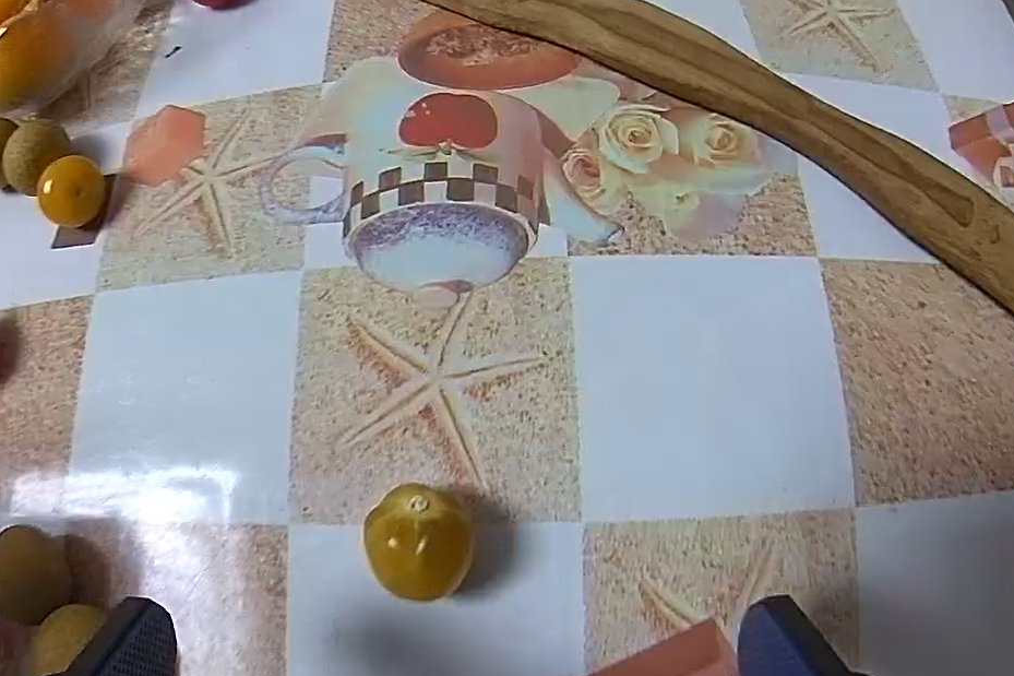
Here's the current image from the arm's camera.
For the yellow cherry tomato near <418, 536>, the width is 2 centimetres.
Checking the long curved wooden stick near <636, 38> against the yellow cherry tomato near <418, 536>, the farther from the camera turns out to be the long curved wooden stick.
